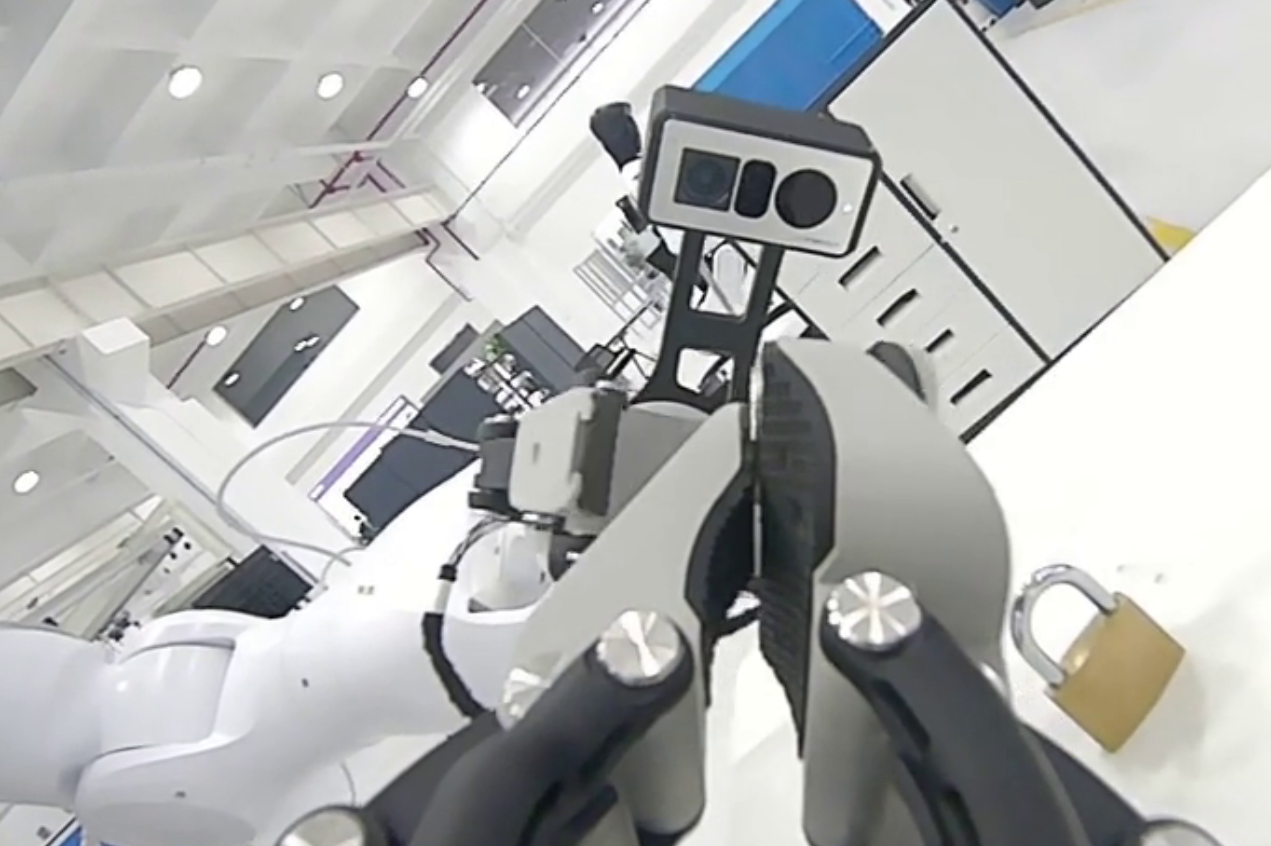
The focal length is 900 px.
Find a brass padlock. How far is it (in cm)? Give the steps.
Location: (1115, 671)
Endpoints: (1049, 692), (1131, 600)
Size in pixels = sqrt((1131 - 1049)^2 + (692 - 600)^2) = 123 px
Actual size: about 4.2 cm
Distance = focal length * actual size / size in pixels = 900 * 4.2 / 123 = 30.7 cm
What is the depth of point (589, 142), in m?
5.497
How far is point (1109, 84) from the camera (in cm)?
348.5
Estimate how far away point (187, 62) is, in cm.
423.2
